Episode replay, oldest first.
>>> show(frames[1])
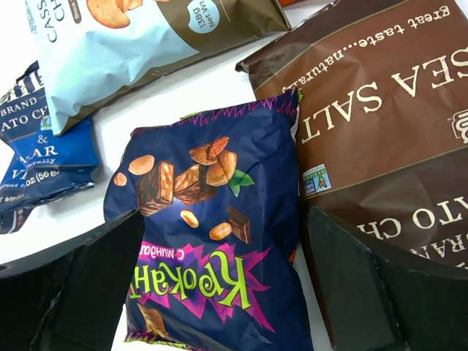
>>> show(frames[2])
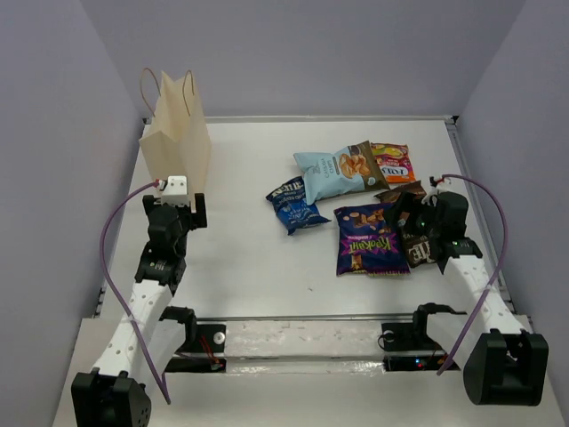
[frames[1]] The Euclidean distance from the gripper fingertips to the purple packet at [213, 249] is 74 mm.
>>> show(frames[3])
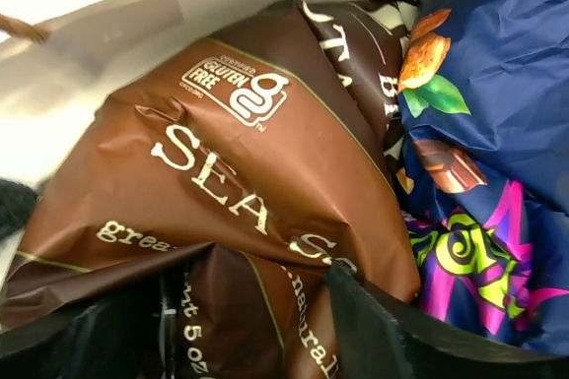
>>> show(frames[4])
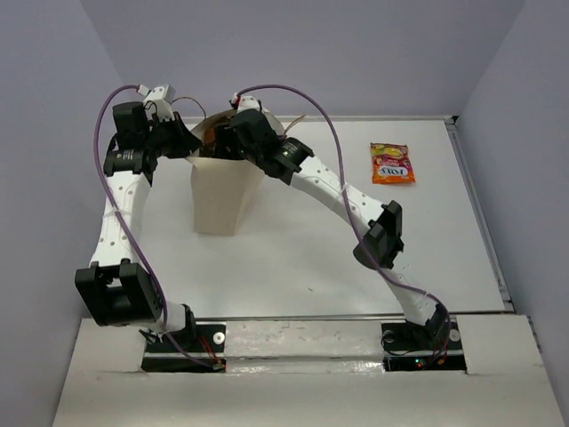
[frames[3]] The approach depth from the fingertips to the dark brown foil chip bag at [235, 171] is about 12 mm.
